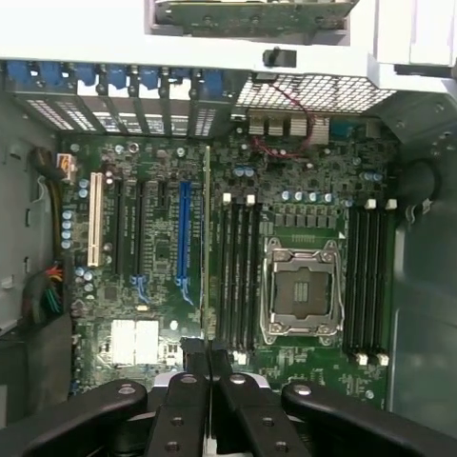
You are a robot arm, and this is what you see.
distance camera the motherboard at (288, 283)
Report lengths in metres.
0.359 m
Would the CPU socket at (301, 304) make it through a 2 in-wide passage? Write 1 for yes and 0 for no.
0
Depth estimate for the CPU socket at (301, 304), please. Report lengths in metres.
0.360 m
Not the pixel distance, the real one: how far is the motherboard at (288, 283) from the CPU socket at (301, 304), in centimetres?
2.4 cm
